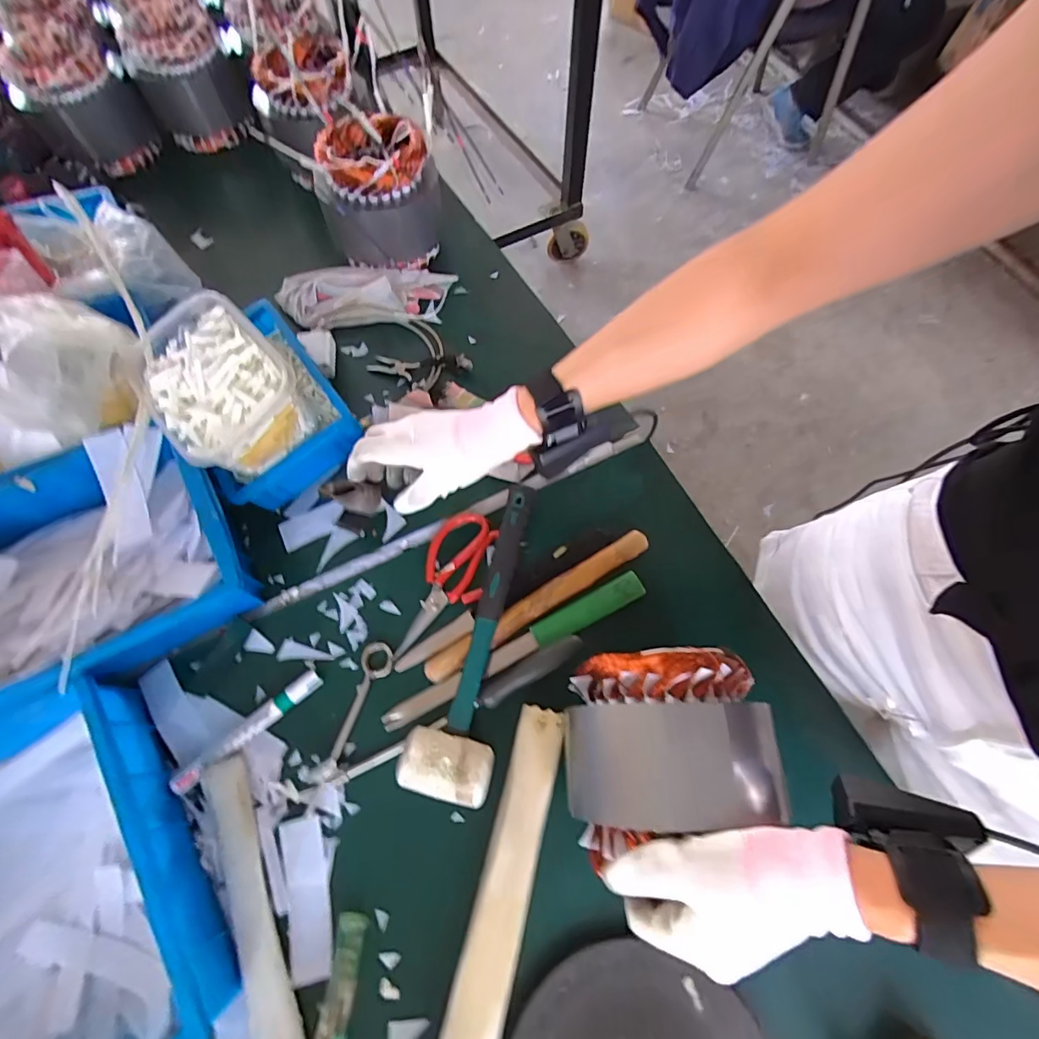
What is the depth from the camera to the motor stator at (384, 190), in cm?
62.2
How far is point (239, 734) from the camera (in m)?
0.434
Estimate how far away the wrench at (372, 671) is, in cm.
45.0
